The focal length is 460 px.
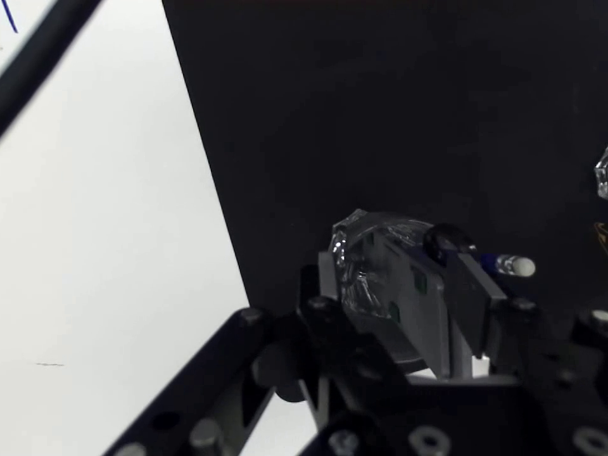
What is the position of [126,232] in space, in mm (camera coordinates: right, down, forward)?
(-138, 4, 364)

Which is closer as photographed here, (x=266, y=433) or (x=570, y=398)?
(x=570, y=398)

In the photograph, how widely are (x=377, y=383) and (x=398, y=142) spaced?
29.5 centimetres

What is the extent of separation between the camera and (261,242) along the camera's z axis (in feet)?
1.209

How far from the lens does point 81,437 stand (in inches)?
15.24

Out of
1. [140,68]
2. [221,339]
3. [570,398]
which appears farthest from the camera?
[140,68]

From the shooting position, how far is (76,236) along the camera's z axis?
1.188 feet

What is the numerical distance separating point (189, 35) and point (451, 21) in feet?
0.649

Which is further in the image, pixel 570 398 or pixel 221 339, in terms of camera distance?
pixel 221 339

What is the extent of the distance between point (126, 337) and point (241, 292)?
0.099 m

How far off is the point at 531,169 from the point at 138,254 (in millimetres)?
324

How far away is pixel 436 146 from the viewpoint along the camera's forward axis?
0.362 m

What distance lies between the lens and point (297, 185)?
362 millimetres

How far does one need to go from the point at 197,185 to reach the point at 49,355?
7.19 inches

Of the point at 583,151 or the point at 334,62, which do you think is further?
the point at 583,151

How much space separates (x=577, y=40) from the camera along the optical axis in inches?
14.04

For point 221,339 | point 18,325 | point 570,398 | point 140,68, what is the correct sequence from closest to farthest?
1. point 570,398
2. point 221,339
3. point 140,68
4. point 18,325

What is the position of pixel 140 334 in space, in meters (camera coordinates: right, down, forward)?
(-0.132, 0.086, 0.377)

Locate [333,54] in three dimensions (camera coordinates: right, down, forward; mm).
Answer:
(22, -131, 347)

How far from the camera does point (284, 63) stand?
347 mm

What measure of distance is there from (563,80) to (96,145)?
367 mm

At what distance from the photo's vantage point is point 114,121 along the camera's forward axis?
35.0 centimetres

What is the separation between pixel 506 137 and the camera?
0.365 meters
